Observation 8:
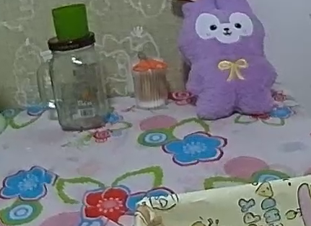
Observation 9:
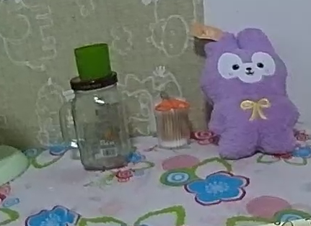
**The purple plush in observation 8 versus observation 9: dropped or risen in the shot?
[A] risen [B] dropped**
A

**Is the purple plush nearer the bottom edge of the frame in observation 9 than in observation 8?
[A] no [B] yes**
B

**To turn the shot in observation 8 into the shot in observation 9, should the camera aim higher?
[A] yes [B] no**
A

